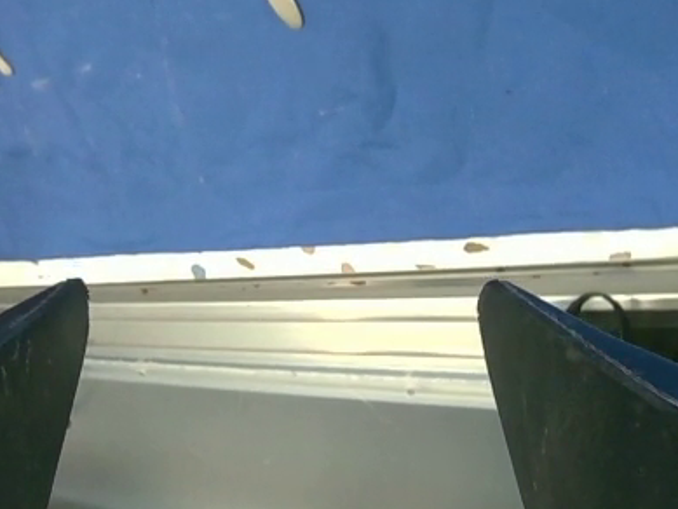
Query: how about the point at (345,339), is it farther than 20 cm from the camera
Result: Yes.
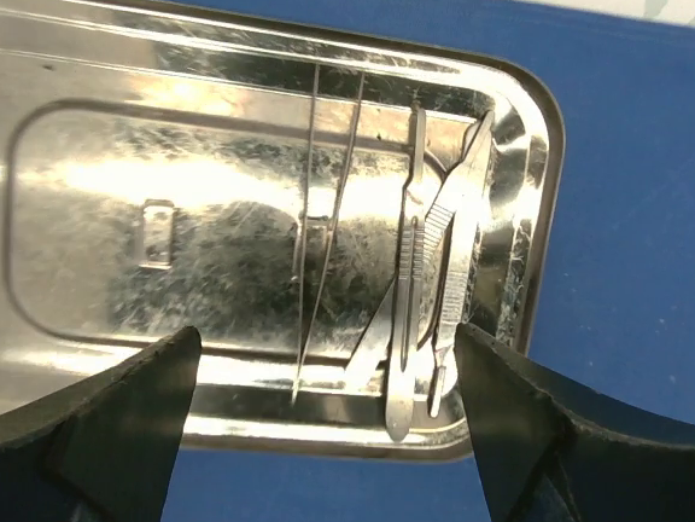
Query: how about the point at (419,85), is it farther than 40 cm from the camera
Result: No.
